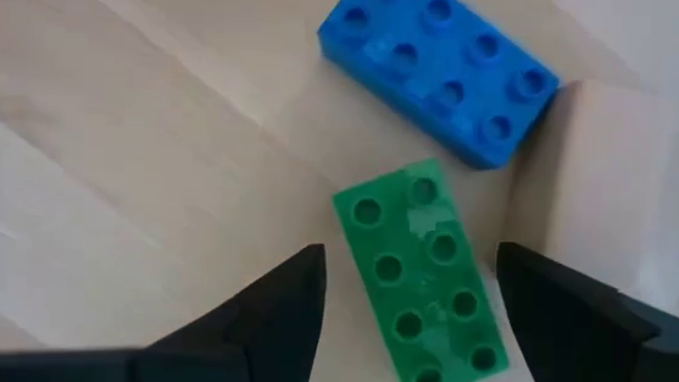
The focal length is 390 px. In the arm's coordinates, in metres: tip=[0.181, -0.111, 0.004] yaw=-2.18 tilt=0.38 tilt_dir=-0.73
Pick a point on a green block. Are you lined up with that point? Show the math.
Green block: pixel (422, 297)
Going straight down, the gripper lands at: (415, 260)
Gap right in the image ≈ 0.000 m
Gap up in the image ≈ -0.007 m
Image right, in the arm's axes = (cos(yaw), sin(yaw)) = (cos(-2.18), sin(-2.18)) = (-0.572, -0.820)
Image up, in the arm's axes = (-sin(yaw), cos(yaw)) = (0.820, -0.572)
Move = gap right × image right + gap up × image up = 0.000 × (-0.572, -0.820) + (-0.007) × (0.820, -0.572) = (-0.006, 0.004) m
Goal = tip + move = (0.181, -0.111) + (-0.006, 0.004) = (0.175, -0.107) m
Length of the move = √((-0.006)² + 0.004²) = 0.007 m
Lined up (within 0.02 m)? 0.007 < 0.02, so yes
